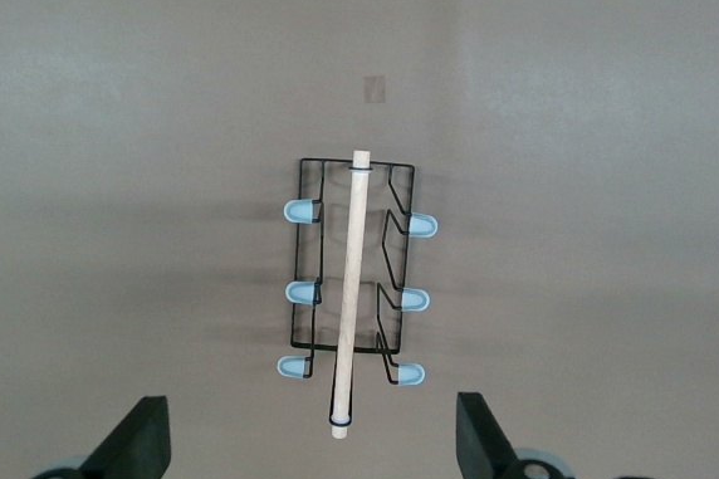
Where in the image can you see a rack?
[352, 289]
